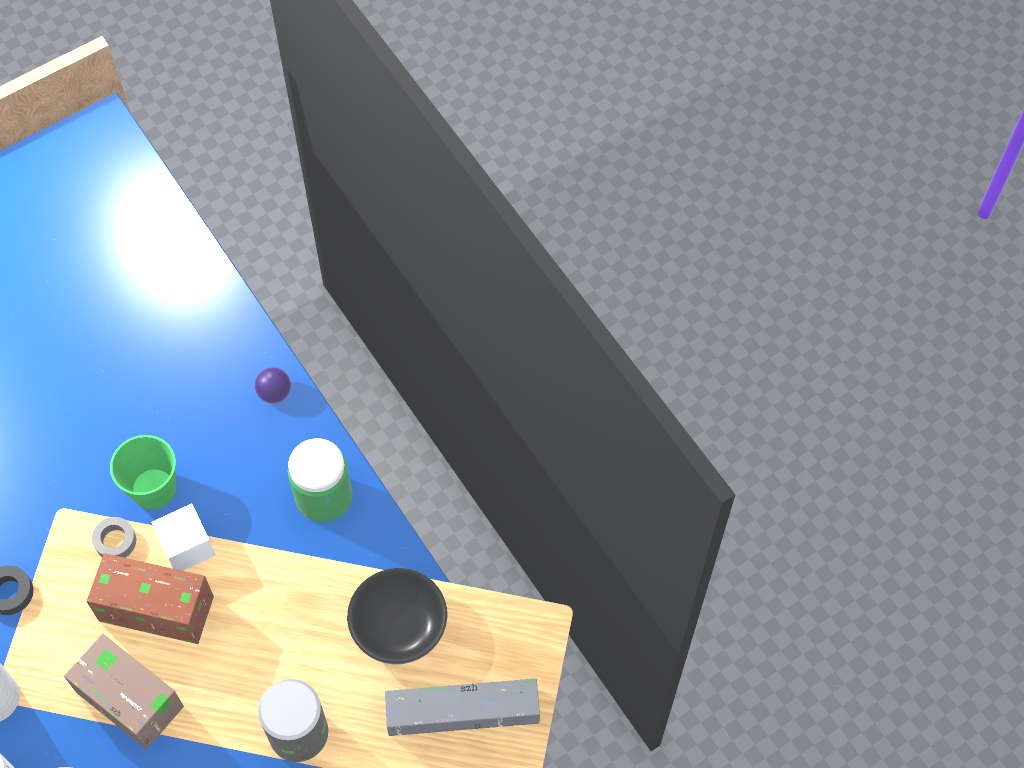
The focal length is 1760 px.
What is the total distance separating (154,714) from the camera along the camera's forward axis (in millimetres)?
2119

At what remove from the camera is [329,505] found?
225.3 cm

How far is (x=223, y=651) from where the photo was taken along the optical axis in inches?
87.59

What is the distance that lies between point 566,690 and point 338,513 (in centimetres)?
94.7

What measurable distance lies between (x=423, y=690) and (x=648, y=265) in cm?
150.6

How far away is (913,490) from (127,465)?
1.586 meters

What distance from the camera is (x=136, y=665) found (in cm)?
214.5

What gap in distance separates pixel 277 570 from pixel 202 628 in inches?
4.74

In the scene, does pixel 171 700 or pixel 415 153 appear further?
pixel 415 153

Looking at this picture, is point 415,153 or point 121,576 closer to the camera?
point 121,576

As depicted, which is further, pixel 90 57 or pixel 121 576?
pixel 90 57

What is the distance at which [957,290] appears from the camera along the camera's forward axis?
11.356 feet

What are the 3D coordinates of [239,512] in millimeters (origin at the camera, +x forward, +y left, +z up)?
(2309, 357, -169)

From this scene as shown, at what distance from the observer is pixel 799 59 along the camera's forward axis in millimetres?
3709

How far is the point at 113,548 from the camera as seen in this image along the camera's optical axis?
89.21 inches

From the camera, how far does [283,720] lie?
2073mm

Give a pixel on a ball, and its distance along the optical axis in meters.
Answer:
(272, 385), 2.341 meters

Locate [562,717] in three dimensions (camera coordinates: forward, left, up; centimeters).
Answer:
(307.7, -8.8, -58.3)
